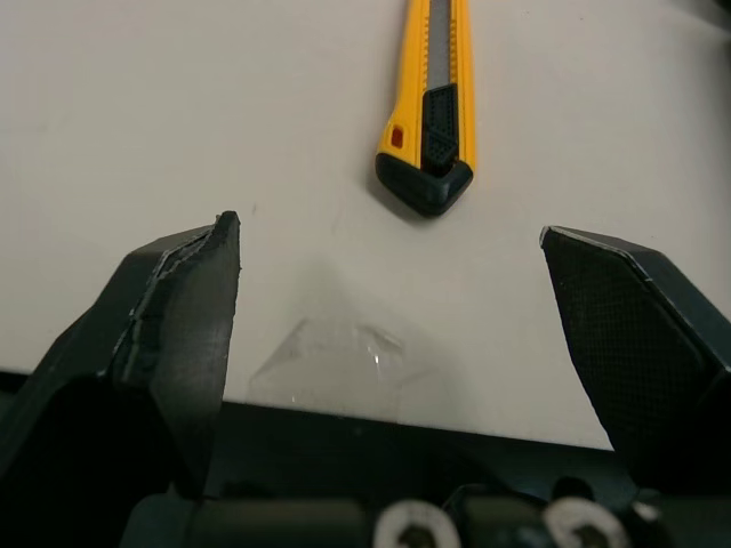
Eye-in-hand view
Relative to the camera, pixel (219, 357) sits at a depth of 78 mm.
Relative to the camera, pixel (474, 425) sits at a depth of 122 mm.
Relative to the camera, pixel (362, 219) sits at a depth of 154 mm.
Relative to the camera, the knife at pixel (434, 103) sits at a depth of 161 mm.
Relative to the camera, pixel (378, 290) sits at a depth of 142 mm.
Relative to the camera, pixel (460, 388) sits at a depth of 127 mm.
